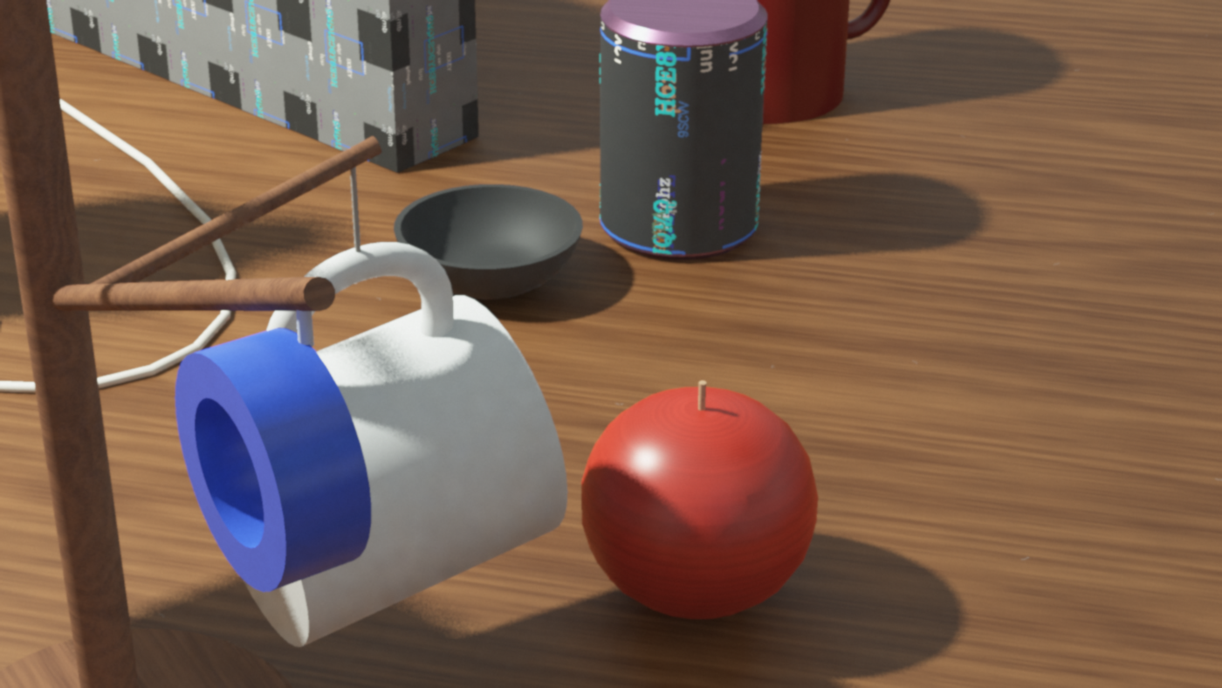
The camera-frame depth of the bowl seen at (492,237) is 97 cm.
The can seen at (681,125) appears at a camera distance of 93 cm.
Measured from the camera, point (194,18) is 110 cm away.
